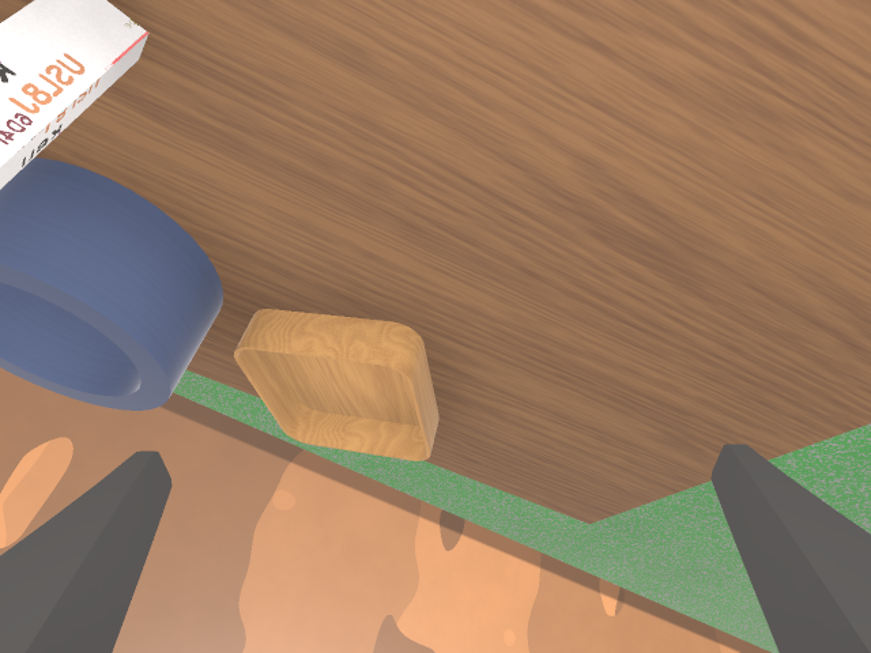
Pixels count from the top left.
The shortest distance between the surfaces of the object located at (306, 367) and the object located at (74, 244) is 1.5 centimeters.
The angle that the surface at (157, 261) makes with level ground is 90°.
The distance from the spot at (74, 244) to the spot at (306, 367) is 11.9 centimeters.
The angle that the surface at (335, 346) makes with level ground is 90°.
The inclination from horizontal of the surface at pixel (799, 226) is 0°.
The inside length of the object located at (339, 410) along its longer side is 8.8 centimeters.
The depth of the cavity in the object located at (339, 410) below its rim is 2.0 centimeters.
